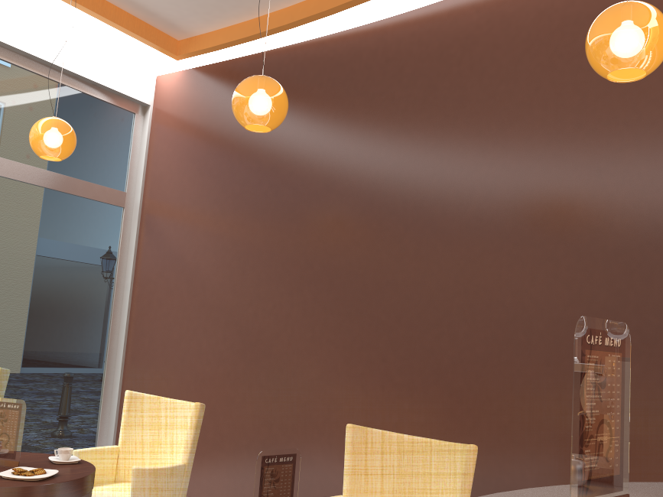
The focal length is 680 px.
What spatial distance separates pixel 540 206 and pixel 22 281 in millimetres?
3973

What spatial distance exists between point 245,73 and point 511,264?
300 cm

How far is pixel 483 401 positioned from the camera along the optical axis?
3.99 metres

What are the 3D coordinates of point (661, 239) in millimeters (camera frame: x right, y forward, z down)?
(1619, 3328, -43)

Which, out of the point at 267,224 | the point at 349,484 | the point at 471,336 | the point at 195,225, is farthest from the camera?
the point at 195,225

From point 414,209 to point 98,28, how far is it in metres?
3.19

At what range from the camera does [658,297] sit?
3.30 metres

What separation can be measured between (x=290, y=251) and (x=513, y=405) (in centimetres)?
210

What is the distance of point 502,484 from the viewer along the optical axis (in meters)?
3.83

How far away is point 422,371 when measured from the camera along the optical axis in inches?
170

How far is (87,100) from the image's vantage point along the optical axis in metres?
5.91

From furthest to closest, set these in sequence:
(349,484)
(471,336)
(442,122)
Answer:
(442,122)
(471,336)
(349,484)

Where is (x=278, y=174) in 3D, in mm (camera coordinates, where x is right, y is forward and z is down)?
(-421, 5409, -588)

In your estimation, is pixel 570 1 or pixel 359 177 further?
pixel 359 177

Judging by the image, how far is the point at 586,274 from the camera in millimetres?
3626

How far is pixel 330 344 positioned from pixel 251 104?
6.68 feet

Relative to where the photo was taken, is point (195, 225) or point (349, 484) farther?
point (195, 225)

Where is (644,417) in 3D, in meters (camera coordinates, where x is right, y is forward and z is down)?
(1.51, 3.27, 0.82)

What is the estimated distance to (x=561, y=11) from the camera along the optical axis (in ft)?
13.1

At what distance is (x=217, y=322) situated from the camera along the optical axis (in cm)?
555

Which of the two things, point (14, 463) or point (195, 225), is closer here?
point (14, 463)

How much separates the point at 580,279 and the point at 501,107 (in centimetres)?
121

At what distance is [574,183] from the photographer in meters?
3.77
